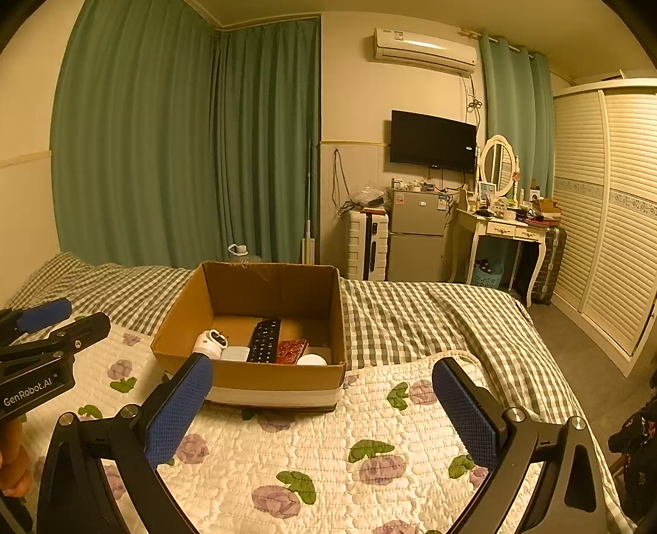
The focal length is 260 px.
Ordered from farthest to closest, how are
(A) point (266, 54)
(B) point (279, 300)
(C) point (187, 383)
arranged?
(A) point (266, 54) > (B) point (279, 300) > (C) point (187, 383)

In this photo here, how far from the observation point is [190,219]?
5.736ft

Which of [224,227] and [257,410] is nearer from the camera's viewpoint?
[257,410]

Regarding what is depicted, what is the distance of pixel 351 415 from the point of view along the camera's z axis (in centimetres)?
28.5

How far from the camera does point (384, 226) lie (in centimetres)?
170.7

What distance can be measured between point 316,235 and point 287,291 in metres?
1.838

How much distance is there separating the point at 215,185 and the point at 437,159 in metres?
1.862

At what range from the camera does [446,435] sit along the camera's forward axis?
0.232 meters

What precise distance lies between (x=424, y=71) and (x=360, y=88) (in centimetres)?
58.5

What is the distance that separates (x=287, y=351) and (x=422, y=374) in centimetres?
19.2

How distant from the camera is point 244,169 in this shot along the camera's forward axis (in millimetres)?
2079

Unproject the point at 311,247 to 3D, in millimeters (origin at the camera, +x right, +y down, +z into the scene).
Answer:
(-142, -165, 2263)

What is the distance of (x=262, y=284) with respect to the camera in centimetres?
40.5

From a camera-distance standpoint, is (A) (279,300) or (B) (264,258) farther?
(B) (264,258)

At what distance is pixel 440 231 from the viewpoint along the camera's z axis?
5.687ft

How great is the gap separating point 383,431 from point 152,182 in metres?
1.652

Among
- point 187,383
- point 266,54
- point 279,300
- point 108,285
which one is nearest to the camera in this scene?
point 187,383

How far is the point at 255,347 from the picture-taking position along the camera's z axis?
363 mm

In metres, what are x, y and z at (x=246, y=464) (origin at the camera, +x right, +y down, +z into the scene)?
(-0.086, 0.209, 0.212)

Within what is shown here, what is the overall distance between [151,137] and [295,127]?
114.7cm

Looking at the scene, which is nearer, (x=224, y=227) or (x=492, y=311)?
(x=492, y=311)

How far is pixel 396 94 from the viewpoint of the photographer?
1.750 m

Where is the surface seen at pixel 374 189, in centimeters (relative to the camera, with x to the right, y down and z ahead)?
(32.7, -55.2, 180.0)
